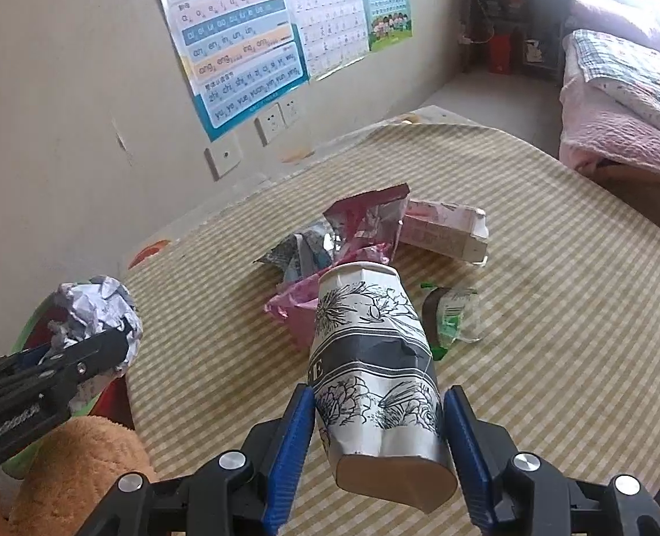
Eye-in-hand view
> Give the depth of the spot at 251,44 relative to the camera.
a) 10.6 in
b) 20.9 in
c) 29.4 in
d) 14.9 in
c
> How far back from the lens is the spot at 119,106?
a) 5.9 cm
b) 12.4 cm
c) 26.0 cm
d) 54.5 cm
d
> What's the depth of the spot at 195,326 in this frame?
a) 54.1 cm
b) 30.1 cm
b
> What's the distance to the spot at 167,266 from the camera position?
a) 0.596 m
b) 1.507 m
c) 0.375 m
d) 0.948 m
c
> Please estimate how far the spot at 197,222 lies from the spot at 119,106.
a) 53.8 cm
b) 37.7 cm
b
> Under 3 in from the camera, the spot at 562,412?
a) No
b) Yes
a
